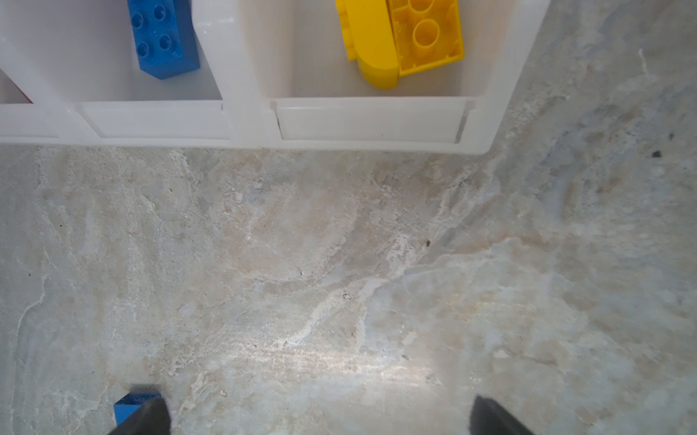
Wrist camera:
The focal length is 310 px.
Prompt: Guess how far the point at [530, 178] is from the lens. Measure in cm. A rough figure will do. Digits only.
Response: 19

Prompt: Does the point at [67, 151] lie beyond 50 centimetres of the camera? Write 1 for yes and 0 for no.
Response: 0

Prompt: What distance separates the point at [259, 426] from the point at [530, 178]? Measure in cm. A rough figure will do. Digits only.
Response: 24

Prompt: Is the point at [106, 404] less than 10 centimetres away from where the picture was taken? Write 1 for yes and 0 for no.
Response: 0

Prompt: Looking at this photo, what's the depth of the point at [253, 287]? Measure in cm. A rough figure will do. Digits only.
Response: 22

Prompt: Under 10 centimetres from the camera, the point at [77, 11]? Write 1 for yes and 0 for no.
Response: 0

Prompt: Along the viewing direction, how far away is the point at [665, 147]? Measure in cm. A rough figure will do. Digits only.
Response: 18

